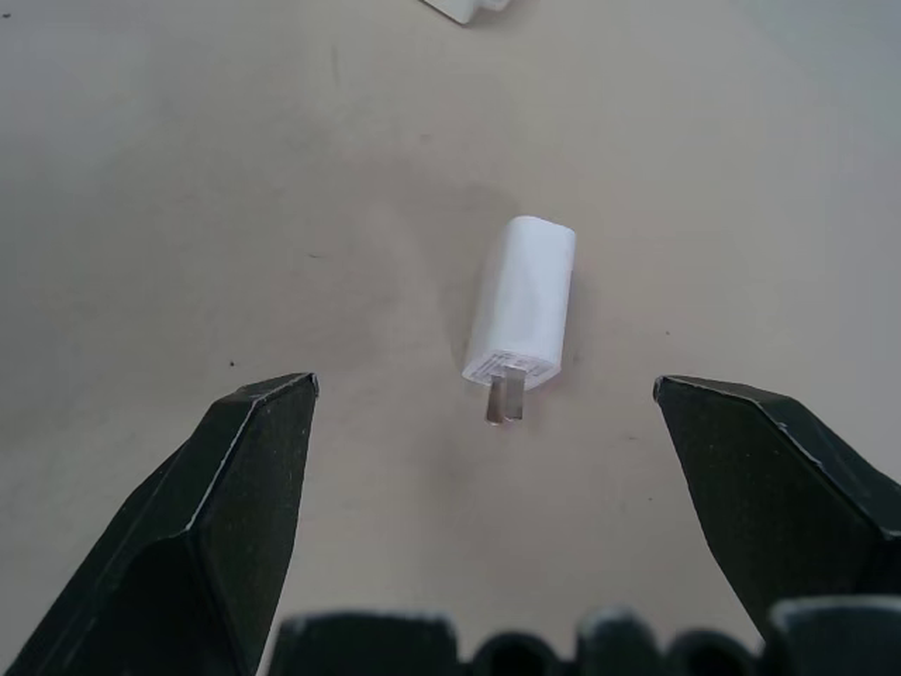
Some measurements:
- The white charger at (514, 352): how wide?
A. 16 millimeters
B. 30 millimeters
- B.
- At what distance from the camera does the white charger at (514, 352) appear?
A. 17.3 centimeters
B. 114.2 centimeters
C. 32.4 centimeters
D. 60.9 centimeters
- A.
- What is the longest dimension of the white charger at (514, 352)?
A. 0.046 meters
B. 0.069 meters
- B.
